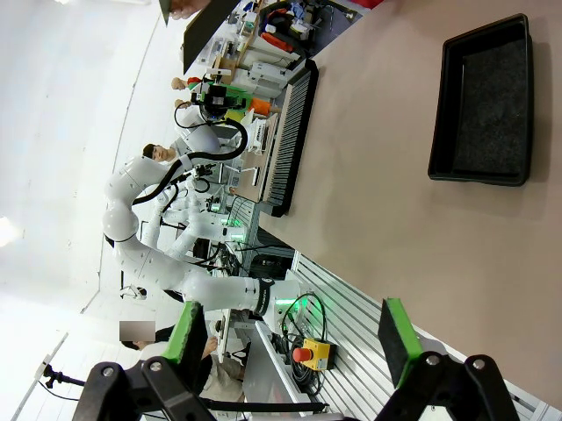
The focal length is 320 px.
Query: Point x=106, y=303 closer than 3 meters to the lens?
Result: No.
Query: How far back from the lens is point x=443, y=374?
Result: About 0.083 meters.
